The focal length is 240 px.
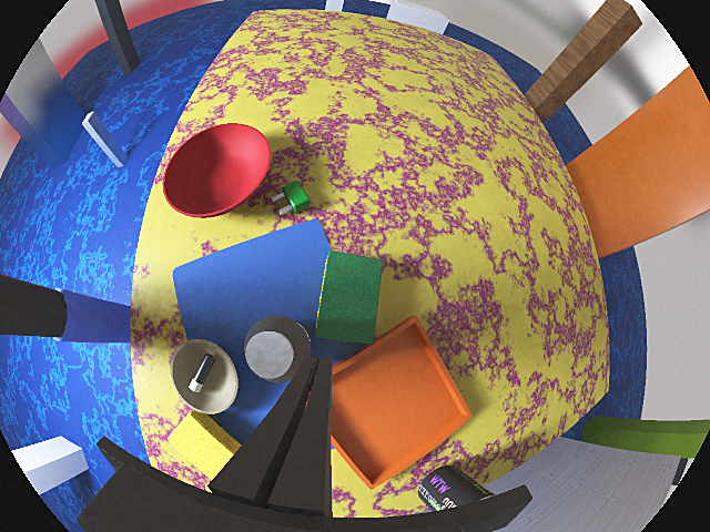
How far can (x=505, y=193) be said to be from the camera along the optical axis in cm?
41.4

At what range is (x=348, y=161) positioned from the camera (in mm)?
355

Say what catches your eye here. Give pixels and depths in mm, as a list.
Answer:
- battery [202, 372]: 221 mm
- bowl [216, 170]: 306 mm
- charger [293, 197]: 298 mm
- bottle [275, 348]: 138 mm
- sponge [348, 298]: 260 mm
- tray [393, 403]: 270 mm

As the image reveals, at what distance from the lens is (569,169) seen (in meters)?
1.06

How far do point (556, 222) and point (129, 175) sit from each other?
1800 mm

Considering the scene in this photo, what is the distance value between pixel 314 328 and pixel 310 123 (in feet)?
1.09

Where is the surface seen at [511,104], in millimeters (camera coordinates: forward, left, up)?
(563, -521, 536)

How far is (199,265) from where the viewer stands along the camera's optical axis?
270mm

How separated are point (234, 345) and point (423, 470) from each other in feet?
1.03

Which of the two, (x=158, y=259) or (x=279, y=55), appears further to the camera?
(x=279, y=55)

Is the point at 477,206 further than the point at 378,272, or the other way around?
the point at 477,206

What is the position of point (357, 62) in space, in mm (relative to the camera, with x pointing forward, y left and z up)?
(449, -7, 498)

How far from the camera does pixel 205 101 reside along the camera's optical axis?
1.122 ft

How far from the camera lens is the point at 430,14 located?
98.1cm

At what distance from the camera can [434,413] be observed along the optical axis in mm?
274

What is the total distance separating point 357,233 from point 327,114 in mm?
239

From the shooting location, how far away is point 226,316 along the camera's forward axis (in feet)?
0.86
